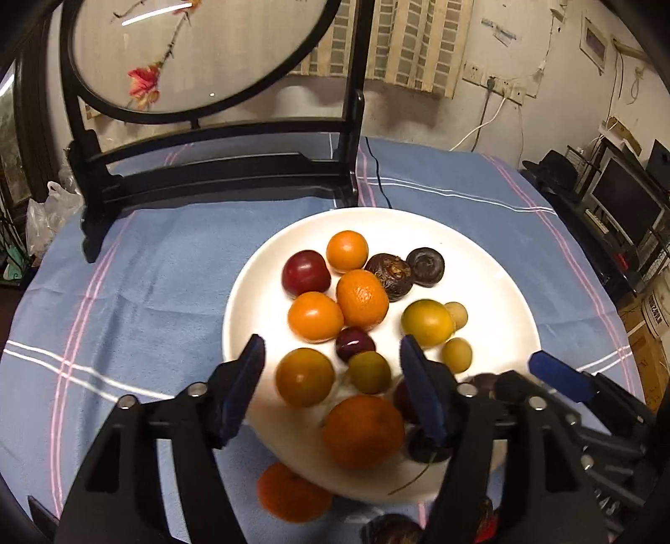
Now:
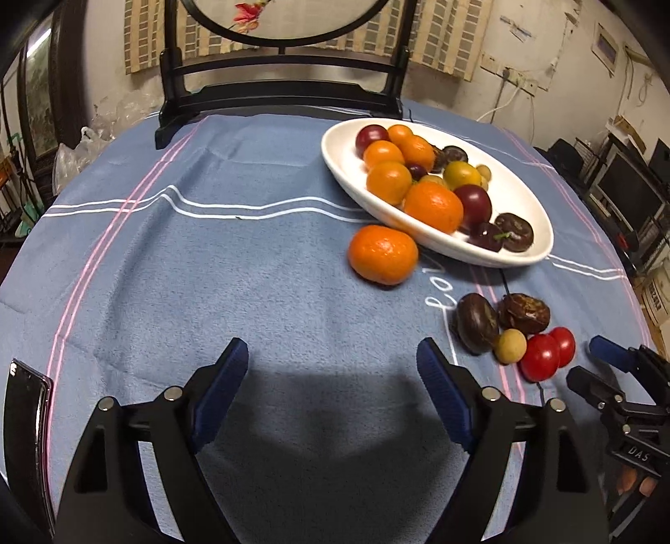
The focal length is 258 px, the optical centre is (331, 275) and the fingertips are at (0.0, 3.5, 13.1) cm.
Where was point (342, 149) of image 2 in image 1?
[264, 294]
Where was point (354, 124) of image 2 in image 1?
[281, 244]
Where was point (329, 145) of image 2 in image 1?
[243, 298]
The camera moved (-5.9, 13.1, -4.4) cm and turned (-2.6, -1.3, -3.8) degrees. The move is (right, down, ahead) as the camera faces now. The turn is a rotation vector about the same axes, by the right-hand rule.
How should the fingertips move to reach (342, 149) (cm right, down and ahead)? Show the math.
Same point in image 1: (264, 294)
Lens distortion: too large to triangulate
Depth by eye: about 24.1 cm
Right of the camera: about 1.1 cm
Down from the camera: about -12.9 cm
From the fingertips = (right, down, depth) - fingertips = (1.1, -12.9, 24.1) - (0.0, 3.5, 13.1) = (1.1, -16.4, 11.0) cm
Between the fingers? no
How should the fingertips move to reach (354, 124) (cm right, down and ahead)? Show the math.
Same point in image 1: (281, 244)
Lens distortion: too large to triangulate
Depth by eye: about 26.0 cm
Right of the camera: about 2.6 cm
Down from the camera: about -17.5 cm
From the fingertips = (right, down, depth) - fingertips = (2.6, -17.5, 26.0) - (0.0, 3.5, 13.1) = (2.6, -21.0, 12.9) cm
Between the fingers? no
